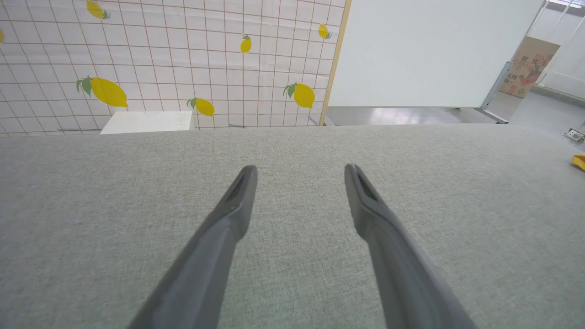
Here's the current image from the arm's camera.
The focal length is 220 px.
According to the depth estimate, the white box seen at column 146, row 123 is 64.6 cm from the camera.
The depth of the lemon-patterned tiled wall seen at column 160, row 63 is 61.9 cm.
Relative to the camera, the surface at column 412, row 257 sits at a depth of 6.5 cm.
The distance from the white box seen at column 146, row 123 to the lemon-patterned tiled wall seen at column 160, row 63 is 17.4 cm.
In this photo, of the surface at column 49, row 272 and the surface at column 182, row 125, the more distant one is the surface at column 182, row 125.
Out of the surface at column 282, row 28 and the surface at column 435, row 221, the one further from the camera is the surface at column 282, row 28.
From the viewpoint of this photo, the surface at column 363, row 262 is 14.1 cm away.
